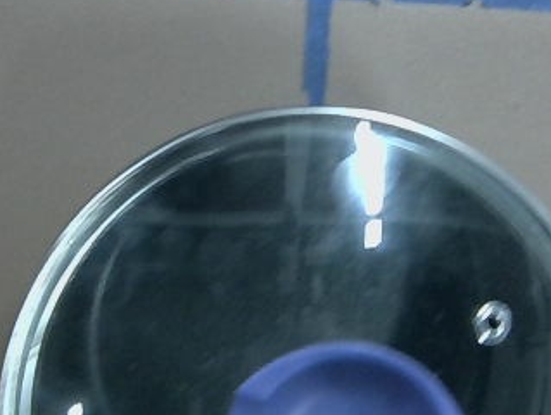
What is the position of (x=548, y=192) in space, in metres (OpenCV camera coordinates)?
(0.109, -0.006, 0.328)

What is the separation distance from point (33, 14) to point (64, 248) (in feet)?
0.374

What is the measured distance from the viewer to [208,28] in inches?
12.30

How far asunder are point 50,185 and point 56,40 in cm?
5.7

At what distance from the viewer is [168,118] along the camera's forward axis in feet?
1.027

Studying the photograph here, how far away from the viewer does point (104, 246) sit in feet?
0.815

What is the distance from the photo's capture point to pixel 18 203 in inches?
12.21

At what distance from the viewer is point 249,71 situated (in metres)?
0.315

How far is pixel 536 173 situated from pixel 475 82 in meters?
0.044

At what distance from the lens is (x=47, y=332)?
242 millimetres

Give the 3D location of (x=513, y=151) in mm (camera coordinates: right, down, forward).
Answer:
(95, -23, 325)

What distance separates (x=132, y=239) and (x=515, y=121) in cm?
16.5

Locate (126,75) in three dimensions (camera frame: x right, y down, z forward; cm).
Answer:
(-5.8, -5.2, 31.1)

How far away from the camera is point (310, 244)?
25.9cm

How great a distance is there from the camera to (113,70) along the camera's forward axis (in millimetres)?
310

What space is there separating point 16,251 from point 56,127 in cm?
5.1

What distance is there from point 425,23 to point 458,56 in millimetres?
18

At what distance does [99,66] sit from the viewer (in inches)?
12.20
